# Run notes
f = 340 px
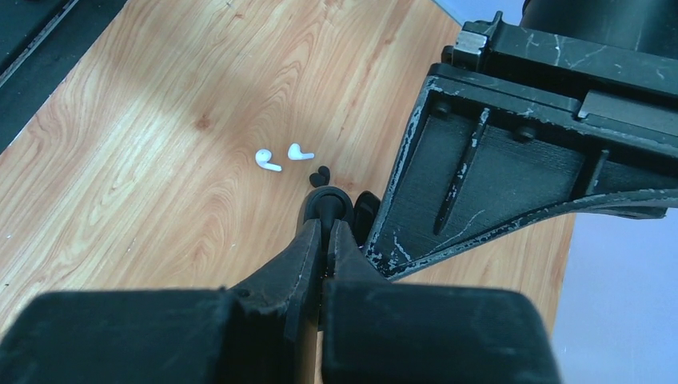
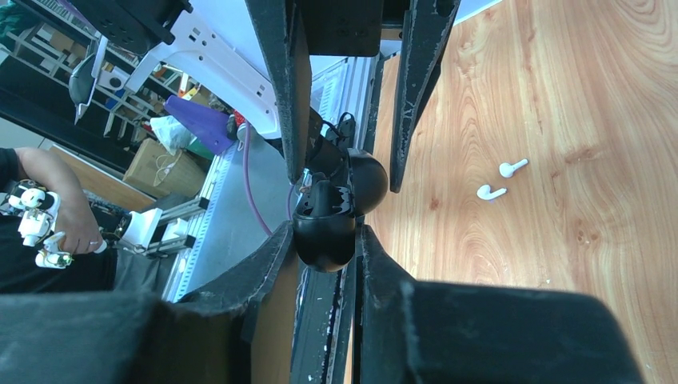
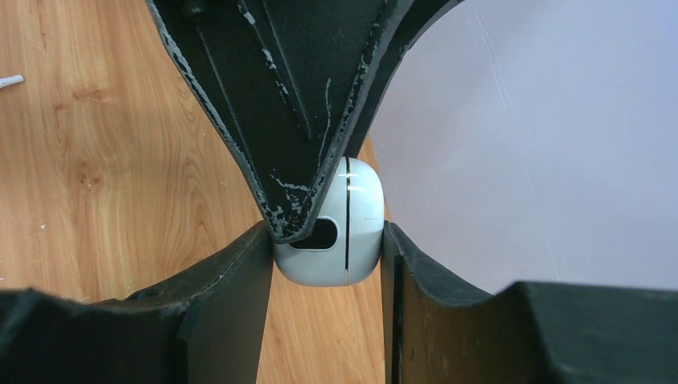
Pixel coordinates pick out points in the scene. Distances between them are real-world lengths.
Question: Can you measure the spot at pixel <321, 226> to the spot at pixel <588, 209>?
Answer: 40.0 centimetres.

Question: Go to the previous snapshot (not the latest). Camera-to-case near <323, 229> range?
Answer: 12.1 centimetres.

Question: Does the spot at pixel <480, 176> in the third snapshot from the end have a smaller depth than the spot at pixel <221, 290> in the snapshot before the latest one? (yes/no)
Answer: No.

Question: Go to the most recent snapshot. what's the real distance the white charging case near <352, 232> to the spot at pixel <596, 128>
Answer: 39.4 centimetres.

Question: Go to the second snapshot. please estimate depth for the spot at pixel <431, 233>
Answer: 44.0 centimetres.

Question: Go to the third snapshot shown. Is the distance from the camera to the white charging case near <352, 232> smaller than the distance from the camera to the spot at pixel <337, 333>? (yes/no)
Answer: Yes.

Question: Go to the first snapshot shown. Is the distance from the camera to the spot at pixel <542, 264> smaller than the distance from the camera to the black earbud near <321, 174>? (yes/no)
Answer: No.

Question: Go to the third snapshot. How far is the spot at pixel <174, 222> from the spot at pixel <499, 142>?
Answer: 41.9 centimetres.

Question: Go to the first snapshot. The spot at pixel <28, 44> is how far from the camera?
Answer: 29.4 centimetres.

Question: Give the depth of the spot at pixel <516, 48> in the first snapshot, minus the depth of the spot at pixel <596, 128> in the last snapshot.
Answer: -27.4 centimetres.

